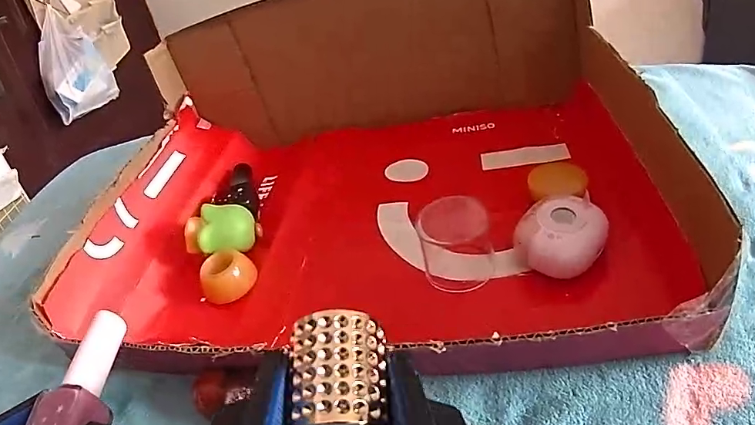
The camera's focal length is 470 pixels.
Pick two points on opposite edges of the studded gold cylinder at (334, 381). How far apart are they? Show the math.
Real size ≈ 2.3 cm
Endpoints: (290, 381), (386, 381)
Apparent size = 386 − 290 = 96 px
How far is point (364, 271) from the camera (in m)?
0.269
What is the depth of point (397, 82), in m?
0.375
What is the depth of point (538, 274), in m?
0.228
